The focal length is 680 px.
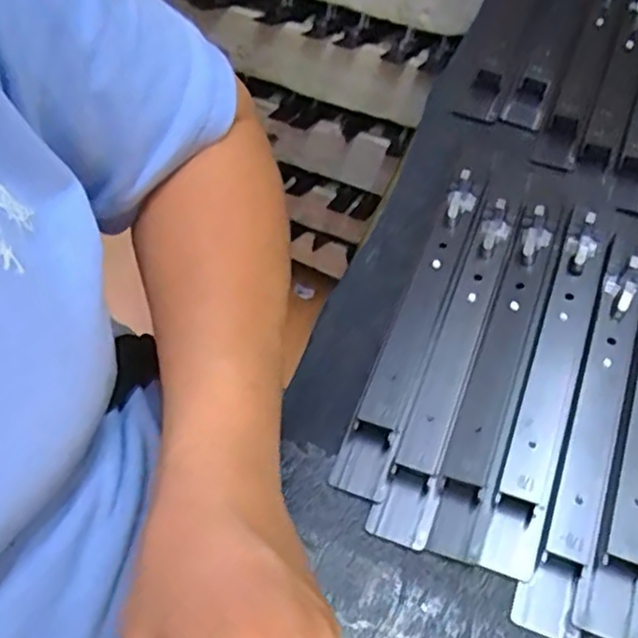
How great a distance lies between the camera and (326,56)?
2.485 feet

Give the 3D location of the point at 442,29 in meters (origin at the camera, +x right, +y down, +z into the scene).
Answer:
(0.126, -0.295, 0.694)

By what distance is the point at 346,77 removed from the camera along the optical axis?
0.77 meters

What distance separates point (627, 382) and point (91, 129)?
0.820 ft

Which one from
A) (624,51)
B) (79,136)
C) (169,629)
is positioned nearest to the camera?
(169,629)

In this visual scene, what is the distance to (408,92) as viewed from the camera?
2.442 feet

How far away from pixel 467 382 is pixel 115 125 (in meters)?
0.18

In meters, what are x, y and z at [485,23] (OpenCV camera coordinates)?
(0.106, -0.188, 0.433)

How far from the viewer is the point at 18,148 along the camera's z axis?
0.741ft

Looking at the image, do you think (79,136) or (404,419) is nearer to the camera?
(79,136)

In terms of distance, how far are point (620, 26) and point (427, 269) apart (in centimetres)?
23.3

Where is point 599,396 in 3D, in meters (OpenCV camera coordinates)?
(0.122, 0.034, 0.298)

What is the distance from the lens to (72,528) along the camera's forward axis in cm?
28.7

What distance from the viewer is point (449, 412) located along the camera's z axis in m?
0.29

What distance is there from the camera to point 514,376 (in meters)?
0.30

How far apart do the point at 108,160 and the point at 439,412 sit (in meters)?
0.17

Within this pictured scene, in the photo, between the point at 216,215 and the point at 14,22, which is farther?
the point at 216,215

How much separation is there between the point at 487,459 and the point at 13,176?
20.9cm

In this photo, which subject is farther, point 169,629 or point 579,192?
point 579,192

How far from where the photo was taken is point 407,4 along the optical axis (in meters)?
0.71

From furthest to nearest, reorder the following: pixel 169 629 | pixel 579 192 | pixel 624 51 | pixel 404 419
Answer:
pixel 624 51 > pixel 579 192 > pixel 404 419 > pixel 169 629

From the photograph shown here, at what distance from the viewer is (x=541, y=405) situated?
11.55 inches

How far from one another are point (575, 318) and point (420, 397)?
8.5 cm
